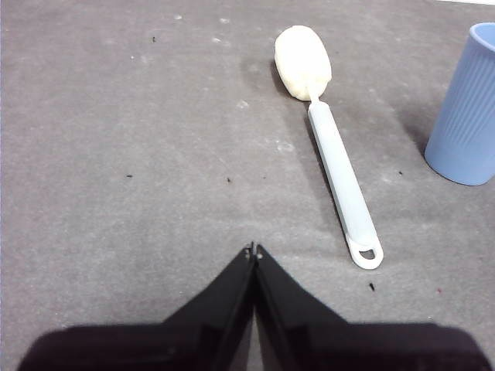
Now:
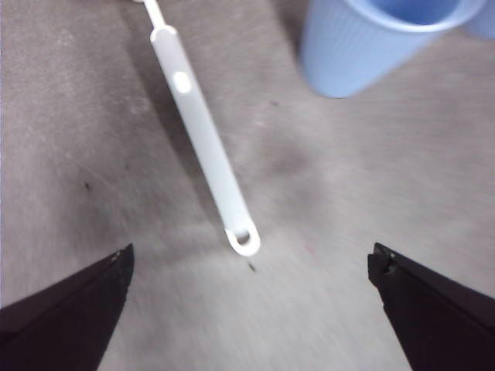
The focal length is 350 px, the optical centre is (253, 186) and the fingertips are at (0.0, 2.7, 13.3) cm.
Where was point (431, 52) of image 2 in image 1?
out of view
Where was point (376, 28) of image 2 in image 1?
out of view
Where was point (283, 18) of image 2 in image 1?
[410, 129]
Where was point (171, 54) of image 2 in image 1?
[322, 117]
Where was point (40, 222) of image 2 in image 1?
[181, 191]
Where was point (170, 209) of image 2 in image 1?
[295, 213]
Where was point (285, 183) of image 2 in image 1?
[410, 227]
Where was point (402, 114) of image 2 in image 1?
out of view
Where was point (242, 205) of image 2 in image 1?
[368, 224]
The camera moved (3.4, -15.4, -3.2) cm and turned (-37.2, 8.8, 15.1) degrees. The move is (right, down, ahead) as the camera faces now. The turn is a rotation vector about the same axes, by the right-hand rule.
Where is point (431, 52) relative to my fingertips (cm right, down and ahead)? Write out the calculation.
In image 1: out of view, so can't triangulate
Depth ~ 29.1 cm
Right of the camera ~ 14.7 cm
Down from the camera ~ -11.0 cm
From the fingertips = (right, down, depth) - fingertips = (14.7, -11.0, 29.1) - (0.0, 2.7, 13.3) = (14.7, -13.7, 15.8) cm
If I closed now, would that point be between the fingertips? no
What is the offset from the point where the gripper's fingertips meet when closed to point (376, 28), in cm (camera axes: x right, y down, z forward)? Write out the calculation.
In image 1: out of view, so can't triangulate
Depth ~ 16.7 cm
Right of the camera ~ 5.8 cm
Down from the camera ~ -7.4 cm
From the fingertips = (right, down, depth) - fingertips = (5.8, -7.4, 16.7) - (0.0, 2.7, 13.3) = (5.8, -10.1, 3.4) cm
If I closed now, would that point be between the fingertips? no
